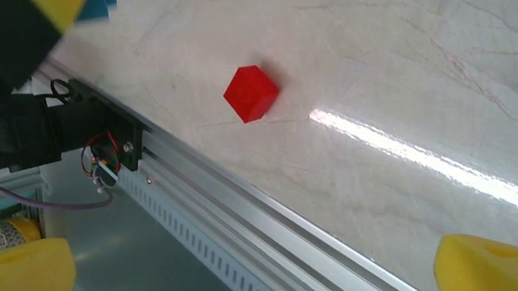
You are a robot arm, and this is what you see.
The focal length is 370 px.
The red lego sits 27.4 centimetres from the camera.
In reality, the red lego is 3.7 centimetres wide.
